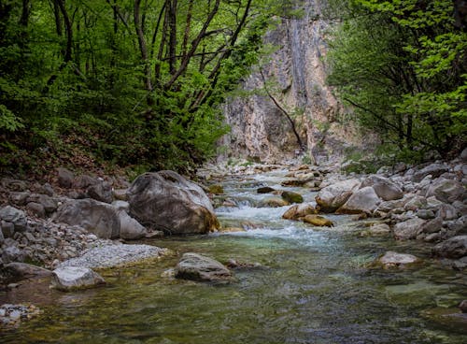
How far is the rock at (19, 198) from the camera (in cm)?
674.6
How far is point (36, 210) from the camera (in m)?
6.703
